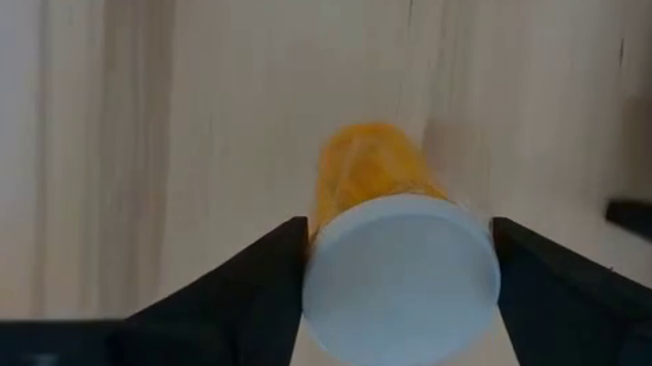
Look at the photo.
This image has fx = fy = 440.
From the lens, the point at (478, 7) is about 18 cm away.
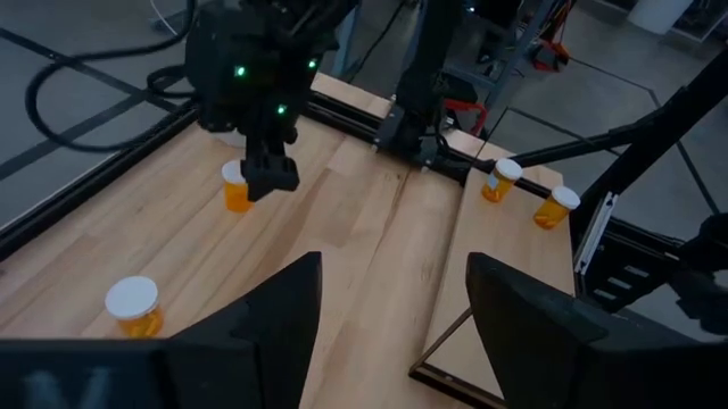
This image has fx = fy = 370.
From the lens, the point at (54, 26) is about 226 cm away.
